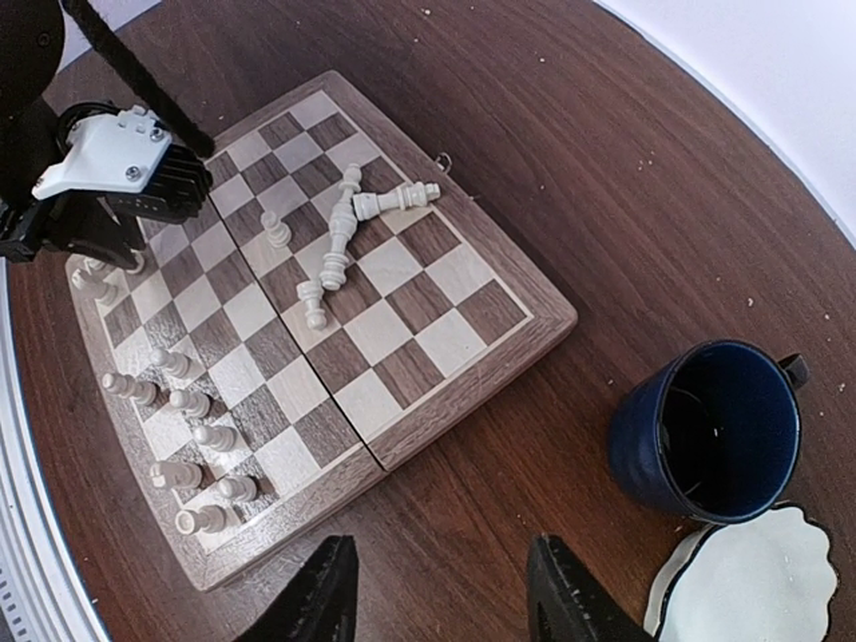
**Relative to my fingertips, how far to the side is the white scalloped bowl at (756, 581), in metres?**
right: 0.205 m

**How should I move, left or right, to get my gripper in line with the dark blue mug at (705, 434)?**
right

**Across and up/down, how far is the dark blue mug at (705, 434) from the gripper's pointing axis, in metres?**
right: 0.168 m / down: 0.078 m

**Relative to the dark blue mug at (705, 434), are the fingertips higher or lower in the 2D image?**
lower

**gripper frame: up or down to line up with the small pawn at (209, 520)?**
down

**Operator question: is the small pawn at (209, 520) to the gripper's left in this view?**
yes

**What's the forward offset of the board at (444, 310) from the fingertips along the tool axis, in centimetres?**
18.1 cm

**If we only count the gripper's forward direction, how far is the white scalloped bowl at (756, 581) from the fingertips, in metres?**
0.059 m

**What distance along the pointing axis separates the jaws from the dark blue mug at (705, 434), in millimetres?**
132 mm

